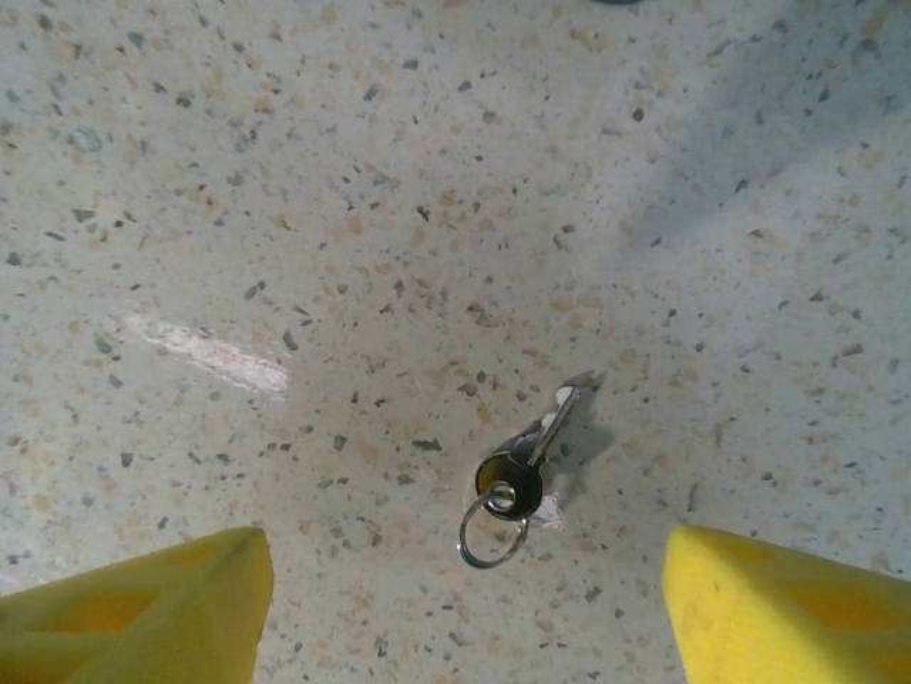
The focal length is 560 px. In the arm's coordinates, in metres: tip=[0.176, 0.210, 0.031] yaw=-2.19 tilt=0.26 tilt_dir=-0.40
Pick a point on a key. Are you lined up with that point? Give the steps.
Key: pixel (538, 453)
Where the gripper would land: (470, 500)
Offset right in the image ≈ 0.014 m
Offset up in the image ≈ 0.010 m
Image right, in the arm's axes = (cos(yaw), sin(yaw)) = (cos(-2.19), sin(-2.19)) = (-0.580, -0.814)
Image up, in the arm's axes = (-sin(yaw), cos(yaw)) = (0.814, -0.580)
Move = offset right · image right + offset up · image up = 0.014 · (-0.580, -0.814) + 0.010 · (0.814, -0.580) = (0.000, -0.017) m
Goal = tip + move = (0.176, 0.210) + (0.000, -0.017) = (0.176, 0.193) m
Length of the move = √(0.000² + (-0.017)²) = 0.017 m
Lined up (within 0.02 m)? 0.017 < 0.02, so yes
